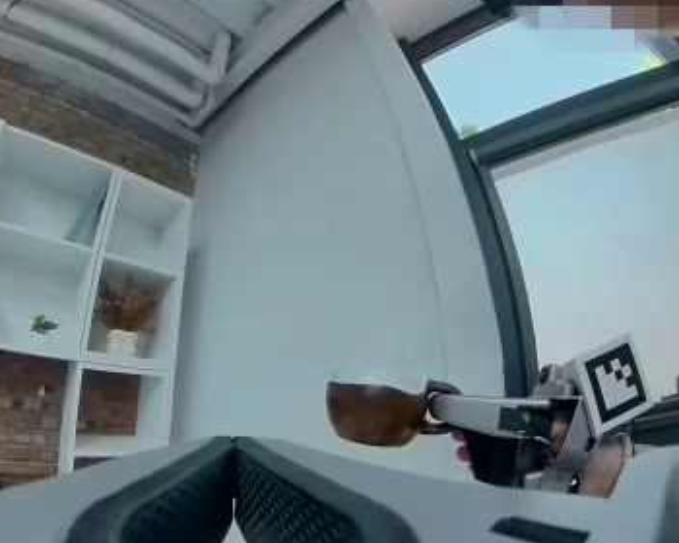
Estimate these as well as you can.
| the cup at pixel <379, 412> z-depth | 283mm |
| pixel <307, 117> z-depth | 1103mm |
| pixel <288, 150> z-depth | 1106mm |
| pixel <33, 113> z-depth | 747mm |
